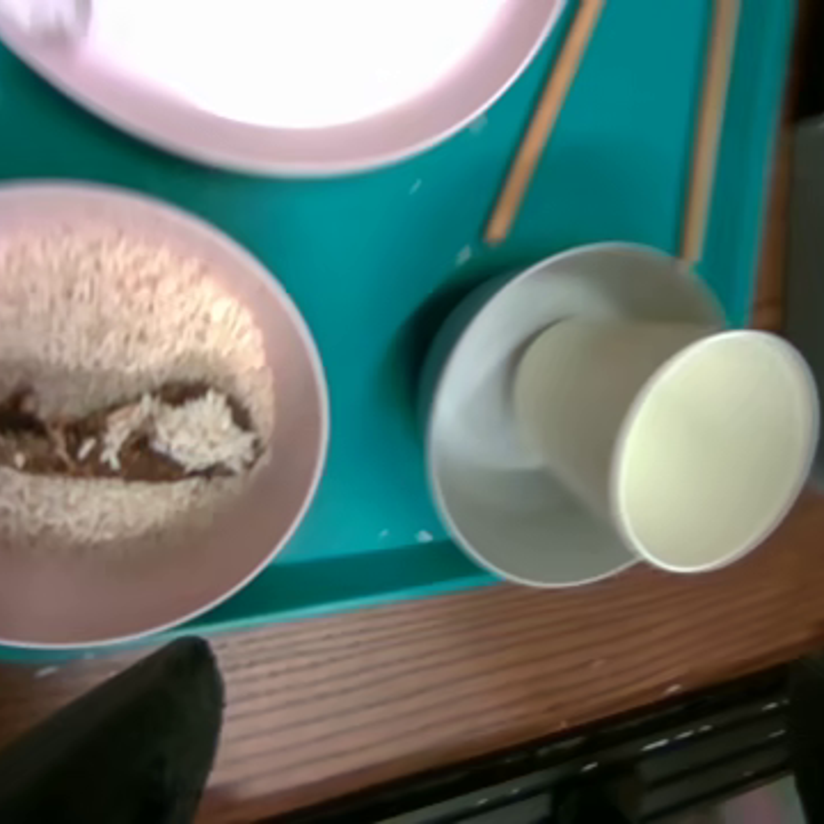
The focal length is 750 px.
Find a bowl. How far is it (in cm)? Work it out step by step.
Position in the image: (26, 598)
Opposite edges: (50, 184), (50, 646)
Apparent span = 646 - 184 = 462 px
Actual span ~ 11.8 cm
Depth = focal length * actual span / apparent span = 750 * 11.8 / 462 = 19.2 cm
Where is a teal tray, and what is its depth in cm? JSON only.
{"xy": [365, 239], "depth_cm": 24.4}
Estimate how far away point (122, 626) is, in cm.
20.9
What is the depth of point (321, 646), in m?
0.281
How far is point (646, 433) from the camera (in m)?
0.213
